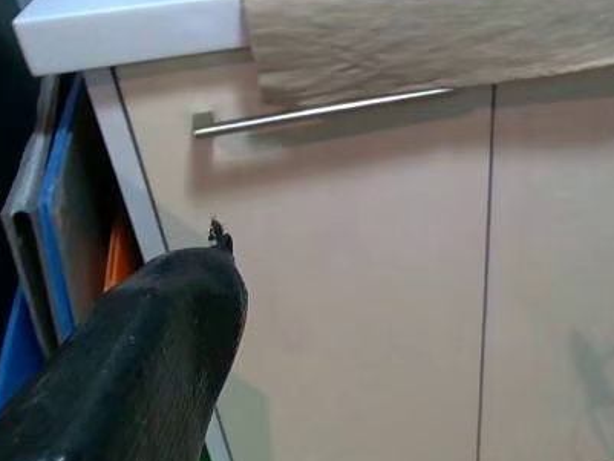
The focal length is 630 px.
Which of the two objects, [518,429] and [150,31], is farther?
[518,429]

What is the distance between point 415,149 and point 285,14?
6.43 inches

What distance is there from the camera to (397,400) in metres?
0.694

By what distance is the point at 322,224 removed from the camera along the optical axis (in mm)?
538

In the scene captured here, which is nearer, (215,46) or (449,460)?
(215,46)

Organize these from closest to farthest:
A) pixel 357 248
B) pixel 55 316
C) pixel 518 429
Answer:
pixel 55 316 < pixel 357 248 < pixel 518 429

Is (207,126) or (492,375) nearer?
(207,126)

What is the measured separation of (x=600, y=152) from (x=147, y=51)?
1.301 feet

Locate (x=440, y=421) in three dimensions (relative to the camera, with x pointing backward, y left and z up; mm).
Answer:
(-733, -157, -225)

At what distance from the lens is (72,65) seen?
0.420m

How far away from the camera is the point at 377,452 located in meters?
0.743

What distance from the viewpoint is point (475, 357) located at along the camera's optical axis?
678 millimetres

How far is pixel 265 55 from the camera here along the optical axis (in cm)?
42.3

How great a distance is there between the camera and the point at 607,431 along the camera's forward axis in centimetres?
82.2

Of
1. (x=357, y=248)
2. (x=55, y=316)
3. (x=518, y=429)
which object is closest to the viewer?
(x=55, y=316)

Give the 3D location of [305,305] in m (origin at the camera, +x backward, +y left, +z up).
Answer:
(-0.587, 0.001, -0.069)

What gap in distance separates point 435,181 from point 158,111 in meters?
0.234

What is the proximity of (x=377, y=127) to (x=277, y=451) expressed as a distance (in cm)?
39.3

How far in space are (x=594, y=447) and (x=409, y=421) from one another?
0.317 metres

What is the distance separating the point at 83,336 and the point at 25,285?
0.354 metres

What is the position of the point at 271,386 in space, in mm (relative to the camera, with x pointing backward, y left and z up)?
(-641, 34, -156)

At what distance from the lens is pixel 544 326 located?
0.669 metres

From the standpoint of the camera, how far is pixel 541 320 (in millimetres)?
662
